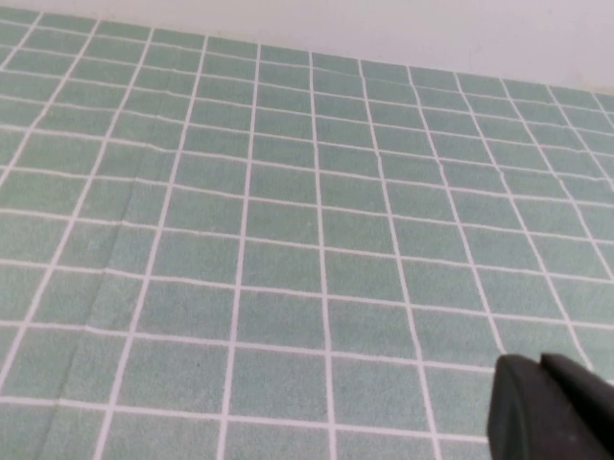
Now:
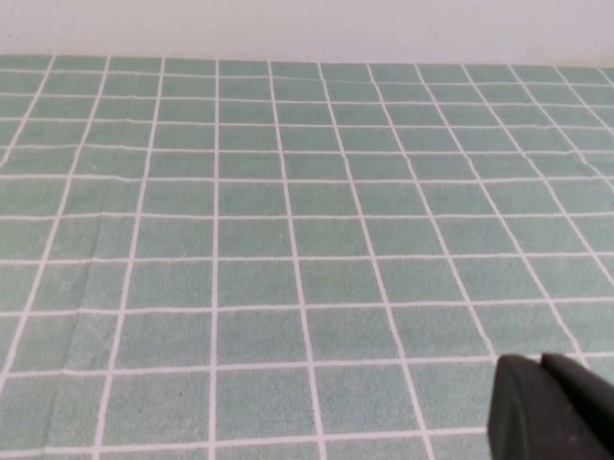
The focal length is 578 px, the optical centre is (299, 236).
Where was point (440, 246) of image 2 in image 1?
[465, 255]
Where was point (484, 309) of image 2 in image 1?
[503, 322]
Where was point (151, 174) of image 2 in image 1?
[185, 147]
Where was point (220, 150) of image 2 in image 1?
[255, 133]
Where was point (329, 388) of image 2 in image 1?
[344, 379]
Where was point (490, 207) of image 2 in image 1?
[518, 222]
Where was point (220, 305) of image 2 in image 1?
[243, 283]
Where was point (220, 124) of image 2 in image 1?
[257, 107]
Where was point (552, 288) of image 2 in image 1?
[572, 311]
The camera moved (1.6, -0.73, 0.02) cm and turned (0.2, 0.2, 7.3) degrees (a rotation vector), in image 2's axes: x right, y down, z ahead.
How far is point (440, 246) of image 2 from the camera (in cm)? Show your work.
In image 1: (465, 255)
Lens distortion: small
Corrected for the turn = (465, 255) rotated by (-0.2, -0.2, -7.3) degrees = (464, 236)
Shift in x = 464 - 440 = 24 px
Pixels from centre = 464 - 299 = 165 px
Depth = (focal length * move right - pixels from centre * move ahead) / shift = (578 * 1.6 - 165 * 0.02) / 24 = (924.8 - 3.3) / 24 = 921.5 / 24 = 38.4 cm
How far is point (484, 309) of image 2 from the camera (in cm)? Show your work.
In image 1: (503, 322)
Lens distortion: small
Corrected for the turn = (503, 322) rotated by (-0.2, -0.2, -7.3) degrees = (510, 297)
Shift in x = 510 - 484 = 26 px
Pixels from centre = 510 - 299 = 211 px
Depth = (focal length * move right - pixels from centre * move ahead) / shift = (578 * 1.6 - 211 * 0.02) / 26 = (924.8 - 4.22) / 26 = 920.58 / 26 = 35.4 cm
